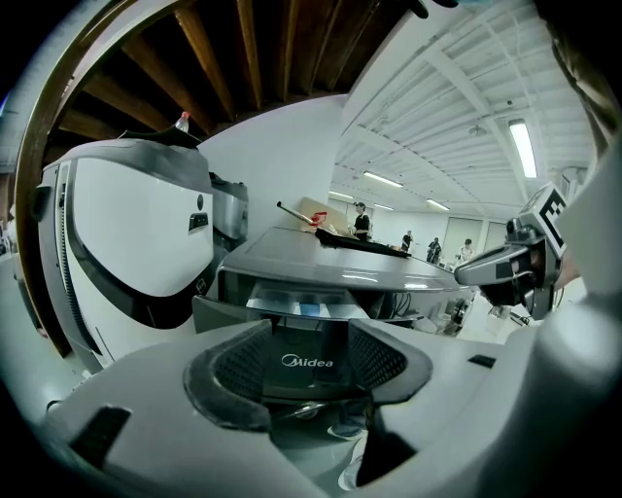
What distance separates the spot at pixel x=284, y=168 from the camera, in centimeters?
137.2

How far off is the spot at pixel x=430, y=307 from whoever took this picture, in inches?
7.8

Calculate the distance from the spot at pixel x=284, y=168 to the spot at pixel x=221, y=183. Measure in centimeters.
74.3

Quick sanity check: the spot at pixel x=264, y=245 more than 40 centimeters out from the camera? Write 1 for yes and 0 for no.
0

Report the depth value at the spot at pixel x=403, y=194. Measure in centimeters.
405.1

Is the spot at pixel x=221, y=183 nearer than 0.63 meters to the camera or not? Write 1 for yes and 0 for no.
0

